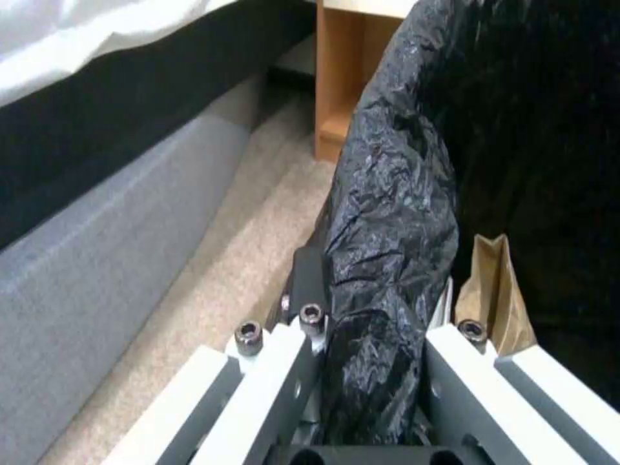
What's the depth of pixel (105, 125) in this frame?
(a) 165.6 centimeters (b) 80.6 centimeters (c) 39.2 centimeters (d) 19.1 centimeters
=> (c)
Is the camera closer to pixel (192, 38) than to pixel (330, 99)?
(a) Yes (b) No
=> (a)
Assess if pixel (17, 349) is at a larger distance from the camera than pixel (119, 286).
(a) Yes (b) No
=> (b)
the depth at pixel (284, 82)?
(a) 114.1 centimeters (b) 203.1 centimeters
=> (a)
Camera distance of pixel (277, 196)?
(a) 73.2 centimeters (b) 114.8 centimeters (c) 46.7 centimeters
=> (a)
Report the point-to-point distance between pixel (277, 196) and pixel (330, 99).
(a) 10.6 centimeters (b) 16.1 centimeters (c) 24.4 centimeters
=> (c)
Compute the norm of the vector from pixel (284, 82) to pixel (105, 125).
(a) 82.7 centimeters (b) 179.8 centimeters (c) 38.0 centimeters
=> (a)
